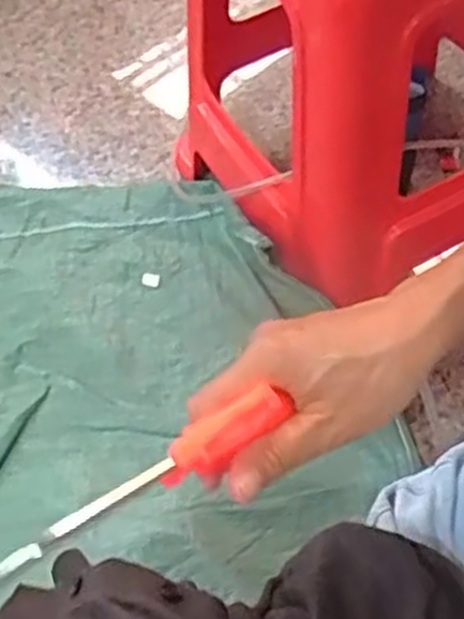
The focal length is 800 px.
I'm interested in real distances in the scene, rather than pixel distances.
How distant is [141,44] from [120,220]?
1.197ft

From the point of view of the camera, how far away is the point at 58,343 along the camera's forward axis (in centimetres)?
98.7

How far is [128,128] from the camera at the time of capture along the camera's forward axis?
1.16m

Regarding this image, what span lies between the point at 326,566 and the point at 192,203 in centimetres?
67.0

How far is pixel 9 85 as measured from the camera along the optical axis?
1.21 m

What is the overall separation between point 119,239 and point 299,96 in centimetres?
40.1

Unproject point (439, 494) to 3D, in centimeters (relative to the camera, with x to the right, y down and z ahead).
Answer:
(12.9, 11.2, 49.5)

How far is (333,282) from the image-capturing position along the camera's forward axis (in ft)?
2.86

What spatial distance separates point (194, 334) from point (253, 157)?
0.795ft

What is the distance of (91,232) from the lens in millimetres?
1060

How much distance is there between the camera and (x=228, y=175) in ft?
3.55

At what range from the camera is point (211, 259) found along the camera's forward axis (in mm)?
1021

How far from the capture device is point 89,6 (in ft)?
4.20

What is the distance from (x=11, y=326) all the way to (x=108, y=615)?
63.7 cm

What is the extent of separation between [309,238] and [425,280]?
0.45 meters

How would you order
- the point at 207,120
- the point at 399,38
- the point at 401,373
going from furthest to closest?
the point at 207,120
the point at 399,38
the point at 401,373

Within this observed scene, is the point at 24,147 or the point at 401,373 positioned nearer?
the point at 401,373

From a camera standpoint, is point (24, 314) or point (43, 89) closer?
point (24, 314)

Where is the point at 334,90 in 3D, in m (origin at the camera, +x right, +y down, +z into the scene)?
(0.093, -0.199, 0.705)

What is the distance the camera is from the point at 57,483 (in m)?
0.90

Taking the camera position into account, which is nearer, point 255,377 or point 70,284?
point 255,377

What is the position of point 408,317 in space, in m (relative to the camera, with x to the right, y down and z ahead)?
(0.087, 0.003, 0.386)

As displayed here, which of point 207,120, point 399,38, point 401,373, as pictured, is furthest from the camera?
point 207,120
